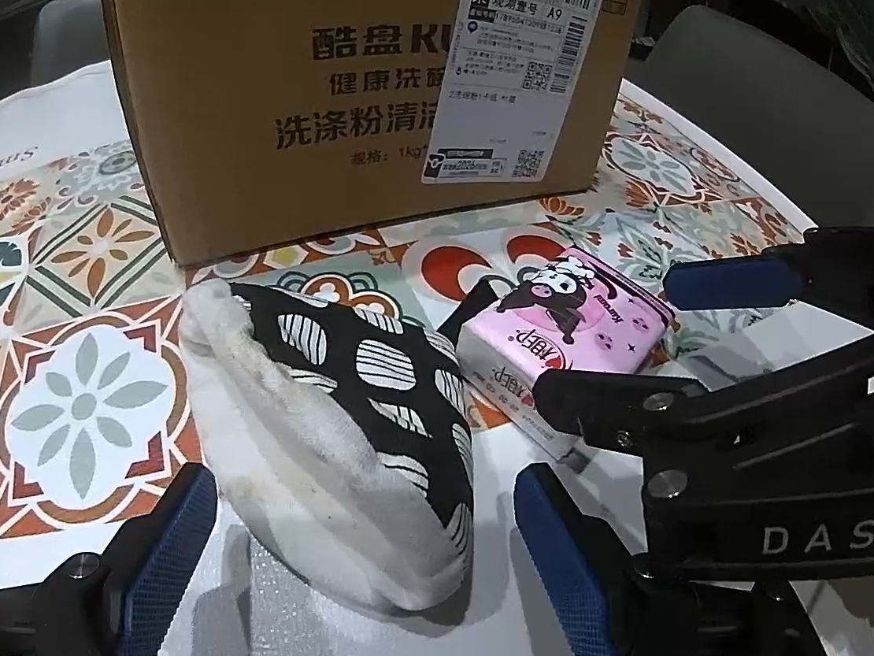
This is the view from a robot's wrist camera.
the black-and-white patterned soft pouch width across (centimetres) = 7.5
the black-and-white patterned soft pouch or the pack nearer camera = black-and-white patterned soft pouch
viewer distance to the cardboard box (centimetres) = 15.9
